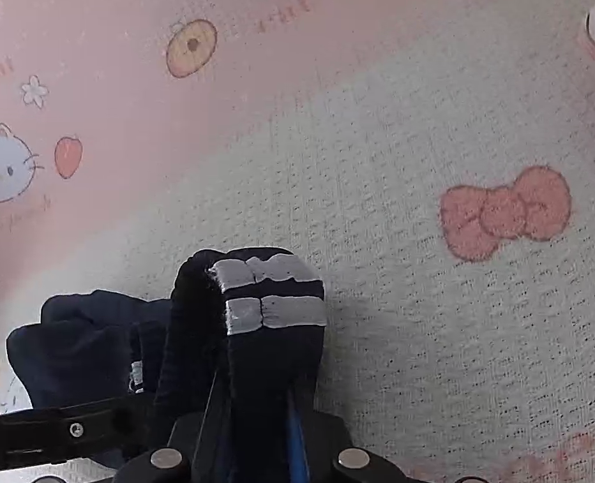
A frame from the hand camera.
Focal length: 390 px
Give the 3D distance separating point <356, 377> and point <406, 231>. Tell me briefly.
2.4 inches or so.
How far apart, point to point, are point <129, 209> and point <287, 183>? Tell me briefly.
~6.7 inches
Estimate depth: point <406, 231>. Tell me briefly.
6.1 inches.
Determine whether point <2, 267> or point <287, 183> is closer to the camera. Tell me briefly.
point <287, 183>
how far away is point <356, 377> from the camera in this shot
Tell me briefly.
Roughly 5.4 inches from the viewpoint.
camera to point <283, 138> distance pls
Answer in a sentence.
I'd estimate 9.0 inches.
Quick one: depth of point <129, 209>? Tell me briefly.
Approximately 12.2 inches.
